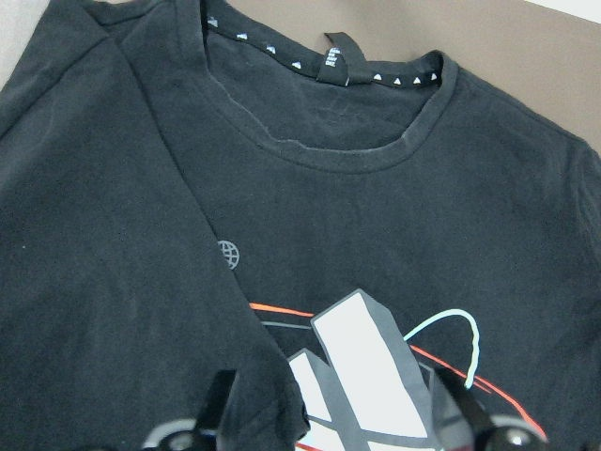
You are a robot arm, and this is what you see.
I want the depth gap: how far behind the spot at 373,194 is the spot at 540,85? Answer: 9.2 cm.
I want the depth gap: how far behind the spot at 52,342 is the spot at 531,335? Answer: 6.8 cm.
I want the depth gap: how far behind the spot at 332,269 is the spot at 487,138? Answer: 5.5 cm.
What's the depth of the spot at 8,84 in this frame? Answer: 24.9 cm.
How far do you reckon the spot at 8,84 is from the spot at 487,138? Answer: 31.3 cm.
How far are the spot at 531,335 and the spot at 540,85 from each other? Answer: 22.4 cm.
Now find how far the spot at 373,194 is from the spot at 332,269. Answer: 5.8 cm.
